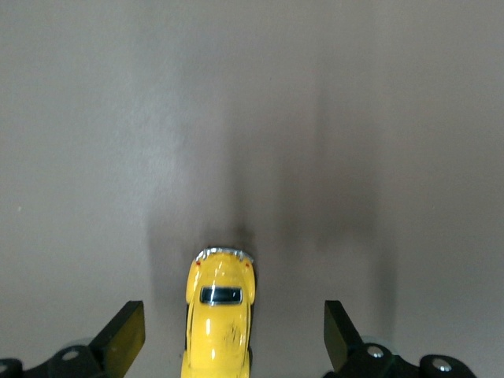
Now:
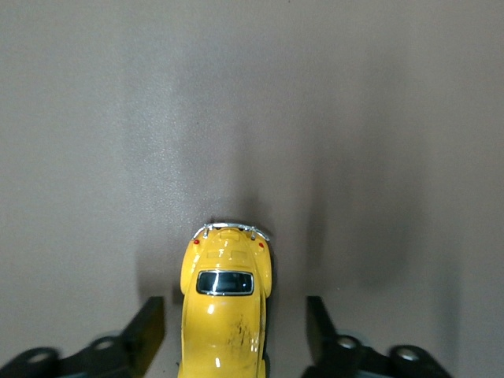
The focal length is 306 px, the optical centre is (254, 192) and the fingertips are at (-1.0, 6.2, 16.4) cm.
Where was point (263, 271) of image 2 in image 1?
[249, 285]
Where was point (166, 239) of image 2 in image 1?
[172, 259]
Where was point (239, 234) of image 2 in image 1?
[230, 257]
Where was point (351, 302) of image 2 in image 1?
[316, 302]
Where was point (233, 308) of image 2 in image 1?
[227, 313]
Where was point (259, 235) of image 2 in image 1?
[246, 257]
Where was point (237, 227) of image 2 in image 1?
[229, 252]
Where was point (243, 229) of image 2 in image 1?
[234, 253]
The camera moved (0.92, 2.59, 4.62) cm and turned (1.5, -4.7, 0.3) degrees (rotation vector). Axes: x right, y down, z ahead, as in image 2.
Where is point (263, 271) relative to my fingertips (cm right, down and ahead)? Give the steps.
Match in image 1: (249, 285)
Lens distortion: small
Corrected for the turn = (249, 285) rotated by (-1.5, 4.7, -0.3) degrees = (275, 294)
Disparity in y = 294 - 271 = 23 px
Pixels from centre = 294 - 192 = 102 px
Depth = (focal length * move down - pixels from centre * move ahead) / disparity = (306 * 2.59 - 102 * 4.62) / 23 = (792.54 - 471.24) / 23 = 321.3 / 23 = 14.0 cm
Right of the camera = (x - centre x) * depth / focal length = (263 - 254) * 14.0 / 306 = 0.4 cm
Down from the camera = (y - centre y) * depth / focal length = (271 - 192) * 14.0 / 306 = 3.6 cm
Offset = (right, down, depth) - fingertips = (0.4, 3.6, 14.0) - (-1.0, 6.2, 16.4) = (1.4, -2.6, -2.4) cm
Between the fingers? no
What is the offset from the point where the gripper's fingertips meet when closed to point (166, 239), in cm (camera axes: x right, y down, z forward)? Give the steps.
Match in image 1: (172, 259)
Lens distortion: small
Corrected for the turn = (172, 259) rotated by (-1.5, 4.7, -0.3) degrees = (198, 267)
Disparity in x = 198 - 166 = 32 px
Pixels from centre = 198 - 254 = -56 px
Depth = (focal length * move right - pixels from centre * move ahead) / disparity = (306 * 0.92 - (-56) * 4.62) / 32 = (281.52 - (-258.72)) / 32 = 540.24 / 32 = 16.9 cm
Right of the camera = (x - centre x) * depth / focal length = (166 - 254) * 16.9 / 306 = -4.9 cm
Down from the camera = (y - centre y) * depth / focal length = (239 - 192) * 16.9 / 306 = 2.6 cm
Offset = (right, down, depth) - fingertips = (-4.9, 2.6, 16.9) - (-1.0, 6.2, 16.4) = (-3.9, -3.6, 0.5) cm
Between the fingers? no
